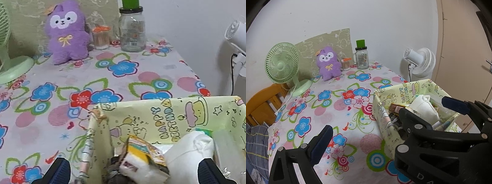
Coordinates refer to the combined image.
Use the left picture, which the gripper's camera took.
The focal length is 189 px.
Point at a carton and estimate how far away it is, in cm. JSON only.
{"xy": [144, 161], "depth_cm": 17.5}
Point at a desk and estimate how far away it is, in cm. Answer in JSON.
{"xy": [74, 78], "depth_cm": 48.6}
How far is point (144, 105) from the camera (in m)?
0.232
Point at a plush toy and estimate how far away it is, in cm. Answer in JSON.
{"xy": [66, 36], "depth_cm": 52.9}
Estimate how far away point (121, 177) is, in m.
0.203
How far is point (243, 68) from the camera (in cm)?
67.3
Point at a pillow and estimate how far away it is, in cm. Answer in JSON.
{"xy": [184, 176], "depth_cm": 17.1}
